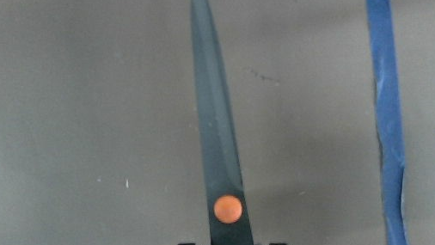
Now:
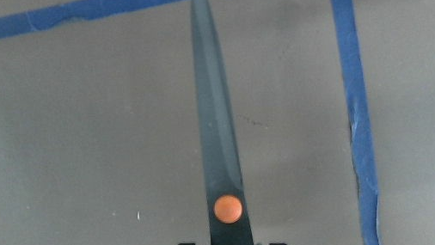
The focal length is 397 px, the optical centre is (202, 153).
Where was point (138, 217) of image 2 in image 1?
[127, 184]
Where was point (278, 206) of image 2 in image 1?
[287, 177]
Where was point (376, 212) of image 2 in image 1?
[401, 187]
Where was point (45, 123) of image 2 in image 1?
[22, 71]
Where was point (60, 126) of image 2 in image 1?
[40, 75]
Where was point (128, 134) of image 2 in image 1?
[117, 87]
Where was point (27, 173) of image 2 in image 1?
[1, 129]
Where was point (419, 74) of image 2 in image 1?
out of view
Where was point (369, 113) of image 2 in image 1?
[397, 70]
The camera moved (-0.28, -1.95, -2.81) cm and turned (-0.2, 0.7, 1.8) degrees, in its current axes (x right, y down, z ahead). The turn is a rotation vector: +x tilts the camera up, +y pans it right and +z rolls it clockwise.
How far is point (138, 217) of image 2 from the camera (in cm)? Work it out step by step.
Same point in image 1: (127, 184)
Lens distortion: small
With the camera's turn undone = (127, 184) rotated by (0.2, -0.7, -1.8) degrees = (123, 185)
Parallax in y = 185 - 217 = -32 px
Pixels from centre = 185 - 153 = 32 px
Depth = (focal length * move down - pixels from centre * move ahead) / parallax = (397 * (-1.95) - 32 * (-2.81)) / (-32) = (-774.15 - (-89.92)) / (-32) = -684.23 / (-32) = 21.4 cm
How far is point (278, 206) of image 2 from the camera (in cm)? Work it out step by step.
Same point in image 1: (287, 177)
Lens distortion: small
With the camera's turn undone = (287, 177) rotated by (0.2, -0.7, -1.8) degrees = (283, 173)
Parallax in y = 173 - 206 = -33 px
Pixels from centre = 173 - 153 = 20 px
Depth = (focal length * move down - pixels from centre * move ahead) / parallax = (397 * (-1.95) - 20 * (-2.81)) / (-33) = (-774.15 - (-56.2)) / (-33) = -717.95 / (-33) = 21.8 cm
